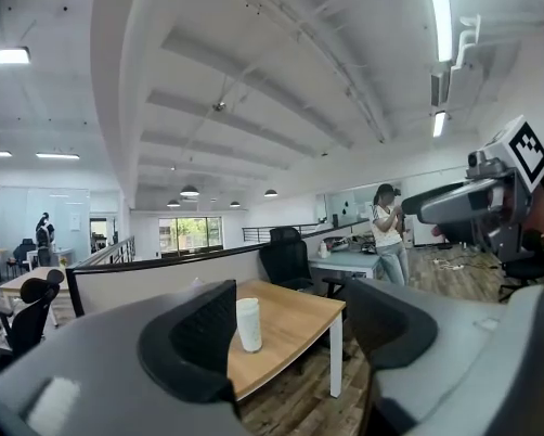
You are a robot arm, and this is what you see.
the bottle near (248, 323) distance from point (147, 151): 5.6 metres
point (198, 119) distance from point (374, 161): 5.3 metres
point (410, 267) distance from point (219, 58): 5.2 metres
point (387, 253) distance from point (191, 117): 4.5 metres
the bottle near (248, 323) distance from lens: 0.5 metres
